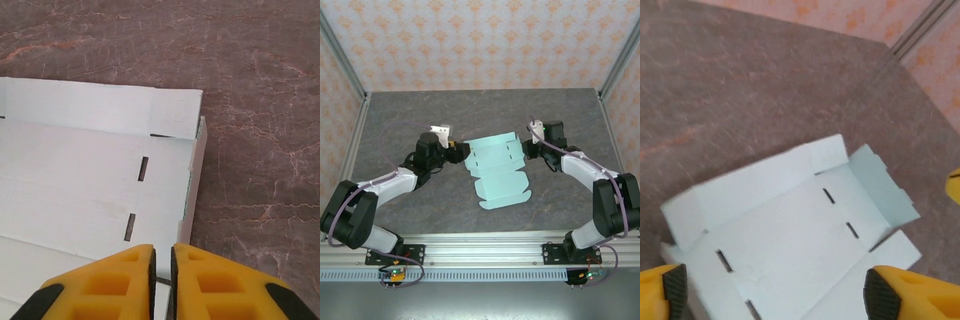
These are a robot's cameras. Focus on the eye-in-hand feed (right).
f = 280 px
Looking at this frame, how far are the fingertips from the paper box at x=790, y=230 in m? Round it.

0.18

